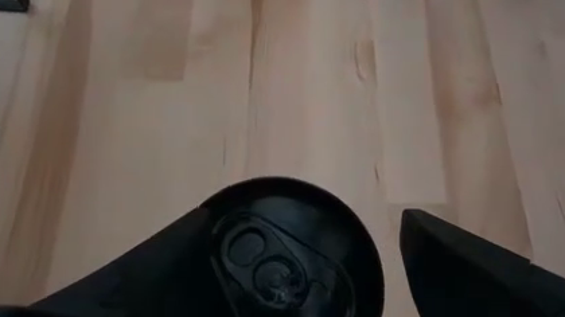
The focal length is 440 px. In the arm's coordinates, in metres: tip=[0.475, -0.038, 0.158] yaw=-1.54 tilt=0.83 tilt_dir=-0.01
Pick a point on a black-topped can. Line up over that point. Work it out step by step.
Black-topped can: pixel (280, 281)
Spot straight below the gripper: (314, 237)
Error right in the picture ≈ -0.008 m
Error up in the picture ≈ -0.012 m
Picture right, in the arm's axes = (cos(yaw), sin(yaw)) = (cos(-1.54), sin(-1.54)) = (0.031, -1.000)
Picture up, in the arm's axes = (-sin(yaw), cos(yaw)) = (1.000, 0.031)
Move = error right · picture right + error up · picture up = -0.008 · (0.031, -1.000) + (-0.012) · (1.000, 0.031) = (-0.012, 0.008) m
New position = tip + move = (0.475, -0.038) + (-0.012, 0.008) = (0.463, -0.030) m
Distance to move = √((-0.012)² + 0.008²) = 0.014 m
Lined up before the move (within 0.02 m)? 0.014 < 0.02, so yes
